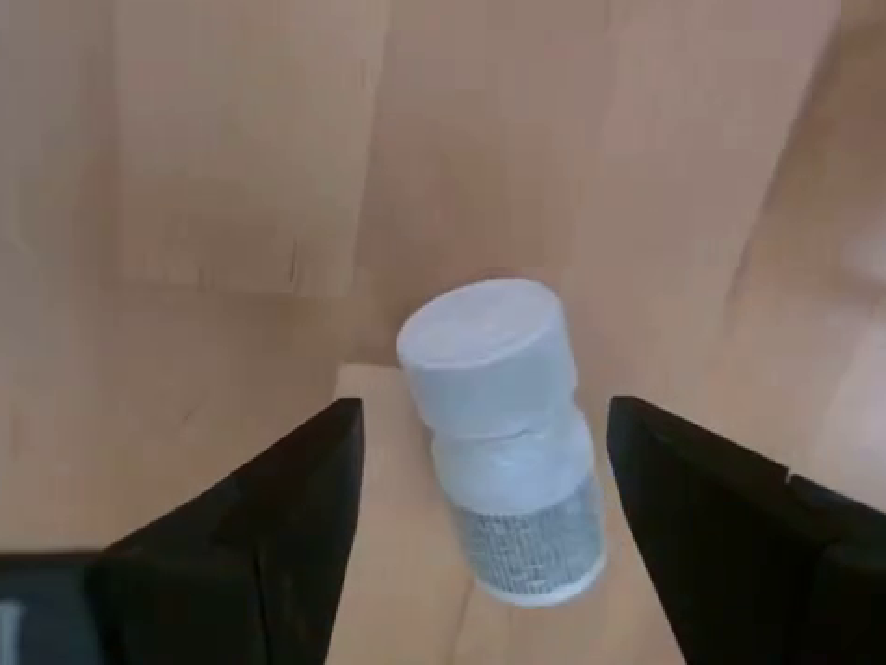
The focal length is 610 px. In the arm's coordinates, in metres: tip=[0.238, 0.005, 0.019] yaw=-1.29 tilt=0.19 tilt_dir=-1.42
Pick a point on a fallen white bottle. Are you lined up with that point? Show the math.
Fallen white bottle: at (502, 452)
Going straight down, the gripper lands at: (475, 428)
Gap right in the image ≈ 0.005 m
Gap up in the image ≈ -0.005 m
Image right, in the arm's axes = (cos(yaw), sin(yaw)) = (cos(-1.29), sin(-1.29)) = (0.277, -0.961)
Image up, in the arm's axes = (-sin(yaw), cos(yaw)) = (0.961, 0.277)
Move = gap right × image right + gap up × image up = 0.005 × (0.277, -0.961) + (-0.005) × (0.961, 0.277) = (-0.003, -0.006) m
Goal = tip + move = (0.238, 0.005) + (-0.003, -0.006) = (0.235, -0.001) m
Distance to move = √((-0.003)² + (-0.006)²) = 0.007 m
Lined up (within 0.02 m)? 0.007 < 0.02, so yes
